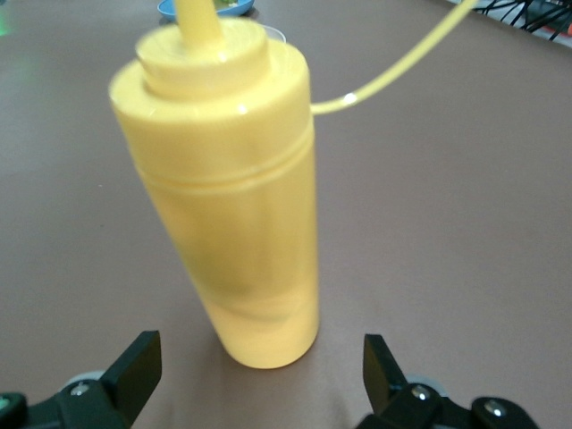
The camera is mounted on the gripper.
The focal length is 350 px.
Question: Report the depth value at the yellow squeeze bottle at (211, 105). In cm, please. Return JSON.
Answer: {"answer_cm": 8.9}

Question: How far do I shift left or right to line up with the yellow squeeze bottle at (211, 105)? In cm, please. Return JSON. Positive means left.
Answer: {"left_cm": 1.0}

